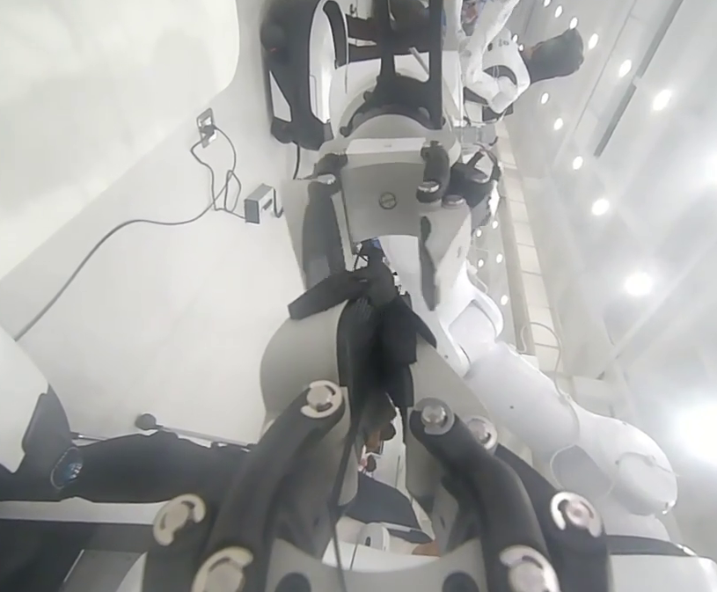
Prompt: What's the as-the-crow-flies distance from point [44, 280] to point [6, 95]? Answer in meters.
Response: Approximately 1.043 m

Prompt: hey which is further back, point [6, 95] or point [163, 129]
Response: Point [163, 129]

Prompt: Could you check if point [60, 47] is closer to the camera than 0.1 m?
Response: No

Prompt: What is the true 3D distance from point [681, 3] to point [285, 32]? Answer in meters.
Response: Approximately 5.625 m

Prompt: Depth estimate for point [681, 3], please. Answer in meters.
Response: Approximately 4.678 m

